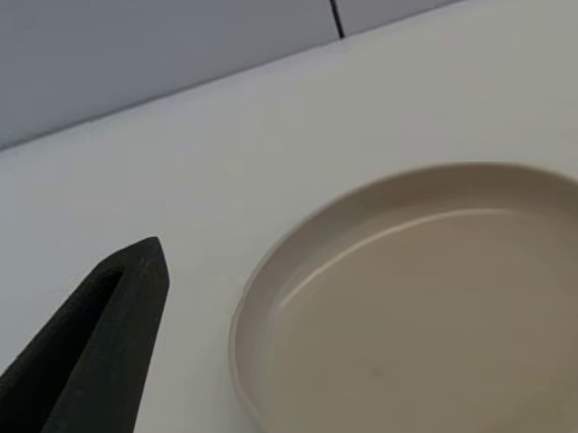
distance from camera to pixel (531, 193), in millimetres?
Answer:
419mm
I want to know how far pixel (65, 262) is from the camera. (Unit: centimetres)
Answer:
54.8cm
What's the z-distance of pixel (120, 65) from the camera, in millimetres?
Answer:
676mm
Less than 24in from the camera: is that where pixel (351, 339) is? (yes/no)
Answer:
Yes
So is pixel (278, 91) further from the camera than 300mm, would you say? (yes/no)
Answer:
Yes
